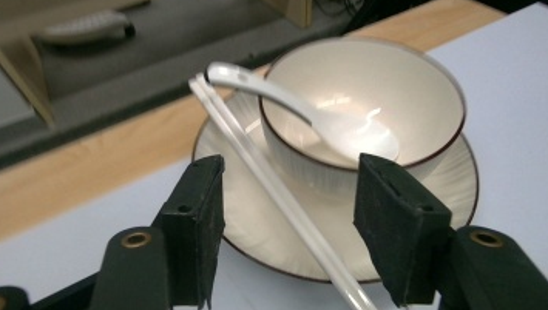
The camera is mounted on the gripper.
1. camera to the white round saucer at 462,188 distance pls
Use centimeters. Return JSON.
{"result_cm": 20.3}
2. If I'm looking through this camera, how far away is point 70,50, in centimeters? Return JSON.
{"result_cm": 155.1}
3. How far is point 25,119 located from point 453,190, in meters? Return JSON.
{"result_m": 1.406}
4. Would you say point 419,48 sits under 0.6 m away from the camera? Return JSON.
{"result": true}
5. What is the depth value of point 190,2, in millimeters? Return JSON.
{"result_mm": 1778}
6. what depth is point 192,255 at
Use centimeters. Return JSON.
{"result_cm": 7.1}
